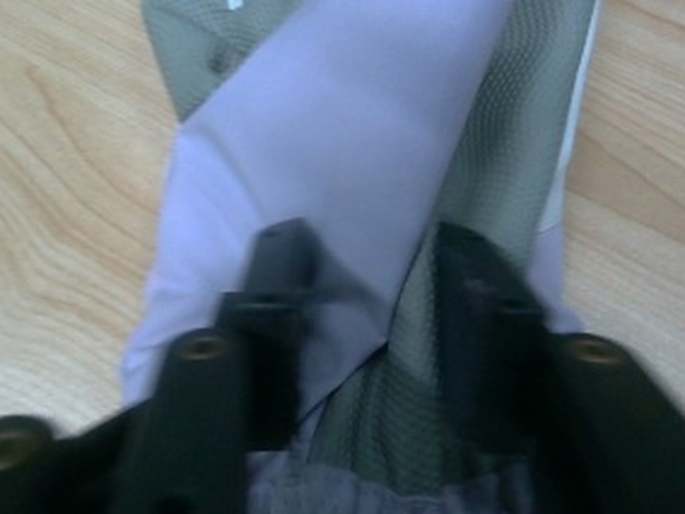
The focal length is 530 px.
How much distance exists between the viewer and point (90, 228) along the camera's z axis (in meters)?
0.132

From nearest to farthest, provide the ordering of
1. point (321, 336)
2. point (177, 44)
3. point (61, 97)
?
point (321, 336) → point (177, 44) → point (61, 97)

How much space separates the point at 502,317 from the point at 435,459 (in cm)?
2.8

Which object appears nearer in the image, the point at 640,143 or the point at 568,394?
the point at 568,394

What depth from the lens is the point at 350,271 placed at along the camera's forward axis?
0.283 ft

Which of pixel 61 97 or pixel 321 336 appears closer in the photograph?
pixel 321 336

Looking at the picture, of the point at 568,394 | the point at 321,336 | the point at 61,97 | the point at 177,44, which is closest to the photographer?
the point at 568,394

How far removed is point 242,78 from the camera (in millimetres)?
90

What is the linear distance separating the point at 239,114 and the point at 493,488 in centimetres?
7.3

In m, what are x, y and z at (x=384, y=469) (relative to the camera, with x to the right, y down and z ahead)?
(0.006, 0.033, 0.083)

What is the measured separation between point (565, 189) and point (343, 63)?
0.245 feet

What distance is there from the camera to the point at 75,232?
0.132 m

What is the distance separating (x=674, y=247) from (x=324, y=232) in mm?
92

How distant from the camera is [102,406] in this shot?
11.4cm

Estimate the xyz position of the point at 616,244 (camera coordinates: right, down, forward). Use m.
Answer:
(0.065, -0.003, 0.128)

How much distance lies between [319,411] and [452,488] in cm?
2.4

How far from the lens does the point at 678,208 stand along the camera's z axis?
13.1 centimetres

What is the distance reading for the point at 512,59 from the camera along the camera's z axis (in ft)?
0.314

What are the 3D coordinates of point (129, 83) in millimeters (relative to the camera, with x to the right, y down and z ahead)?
(-61, -50, 146)

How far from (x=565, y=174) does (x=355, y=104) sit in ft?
0.231

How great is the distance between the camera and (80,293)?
127mm

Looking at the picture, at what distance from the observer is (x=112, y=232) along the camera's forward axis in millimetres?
132

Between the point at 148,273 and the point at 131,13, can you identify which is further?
the point at 131,13
